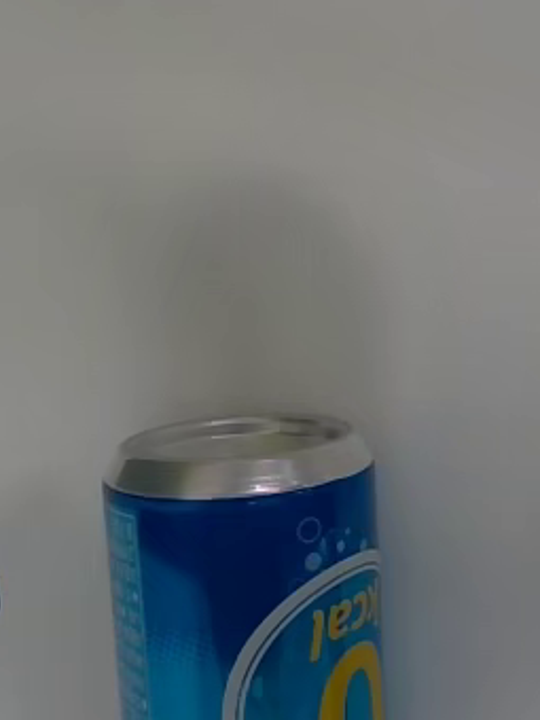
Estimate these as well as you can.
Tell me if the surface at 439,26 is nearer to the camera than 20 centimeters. yep
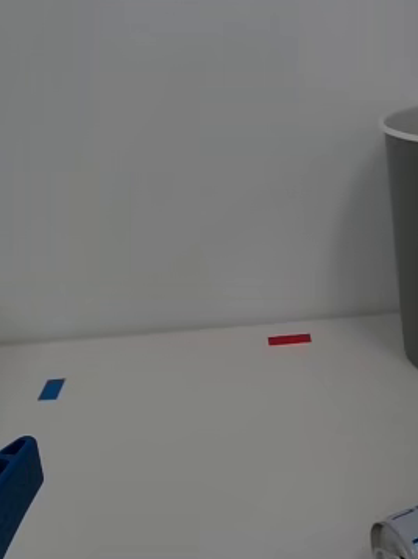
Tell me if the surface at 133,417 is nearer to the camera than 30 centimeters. nope
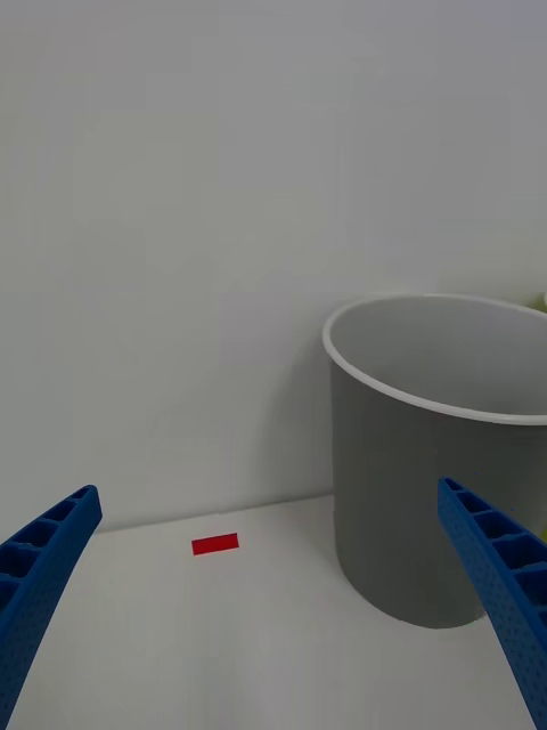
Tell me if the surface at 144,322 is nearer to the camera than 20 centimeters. nope
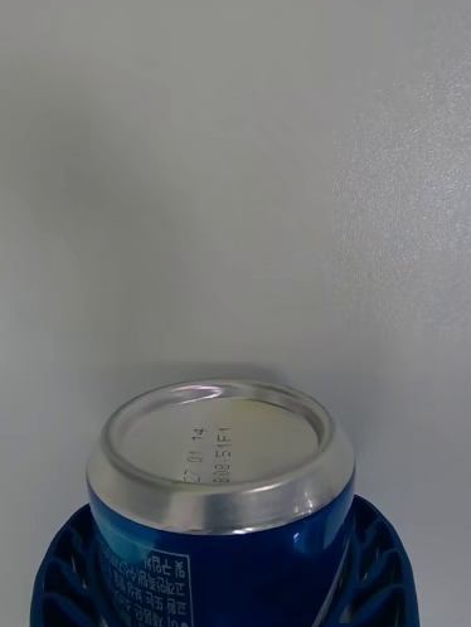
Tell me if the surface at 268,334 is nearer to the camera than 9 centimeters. nope
